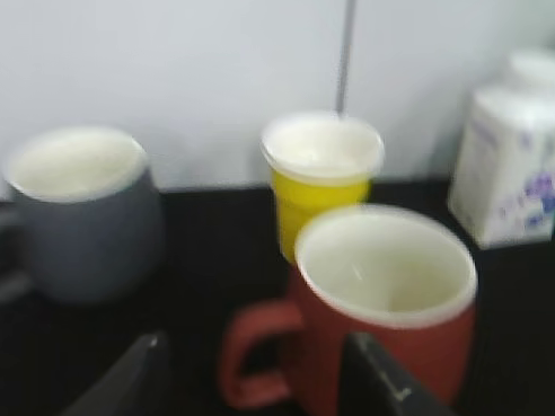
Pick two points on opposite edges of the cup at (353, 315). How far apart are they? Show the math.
Actual size: about 8.2 cm
Endpoints: (281, 299), (470, 342)
Size in the image = sqrt((470 - 281)^2 + (342 - 299)^2) = 194 px
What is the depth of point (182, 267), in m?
0.366
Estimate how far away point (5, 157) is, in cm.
41.9
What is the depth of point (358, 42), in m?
0.390
